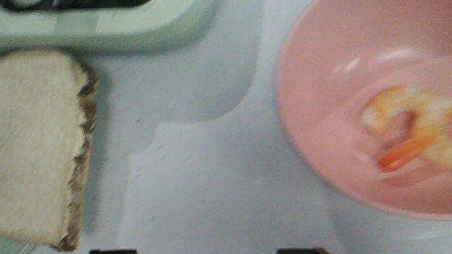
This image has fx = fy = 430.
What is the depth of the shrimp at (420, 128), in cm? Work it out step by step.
True size ≈ 3.9 cm
Edges: (419, 87), (422, 155)
Apparent size = sqrt((422 - 419)^2 + (155 - 87)^2) = 68 px
Depth = focal length * true size / apparent size = 430 * 3.9 / 68 = 24.7 cm
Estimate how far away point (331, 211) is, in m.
0.260
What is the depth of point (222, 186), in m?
0.286
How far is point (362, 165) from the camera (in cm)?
24.5
